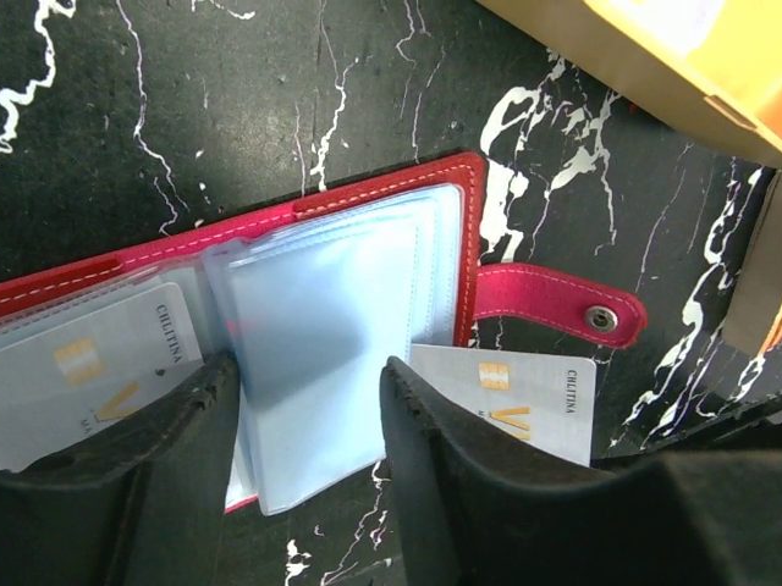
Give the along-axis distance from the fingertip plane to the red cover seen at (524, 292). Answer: about 3.3 centimetres
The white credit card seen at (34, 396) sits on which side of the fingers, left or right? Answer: left
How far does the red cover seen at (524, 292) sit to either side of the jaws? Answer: 7.3 centimetres to the right
